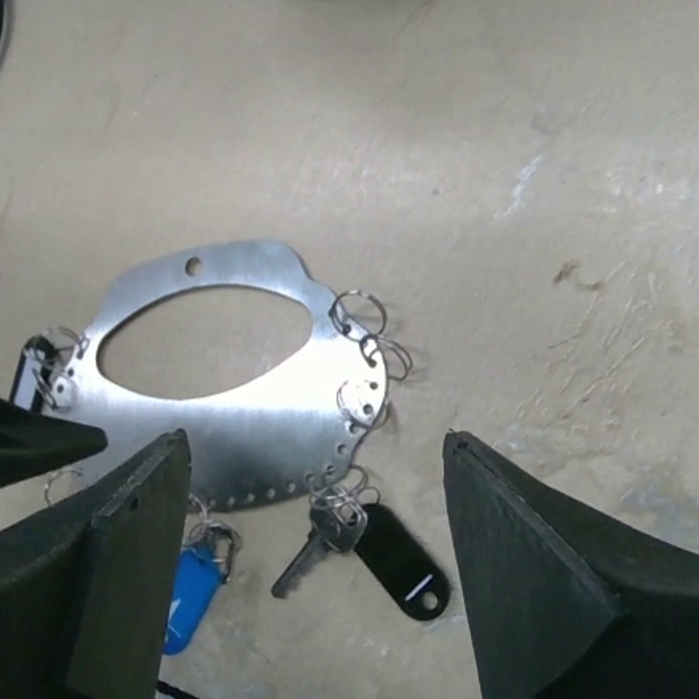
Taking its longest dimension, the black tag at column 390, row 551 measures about forty-two millimetres.
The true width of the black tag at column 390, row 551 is twenty millimetres.
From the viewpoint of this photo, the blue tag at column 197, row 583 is two hundred eighty-nine millimetres away.
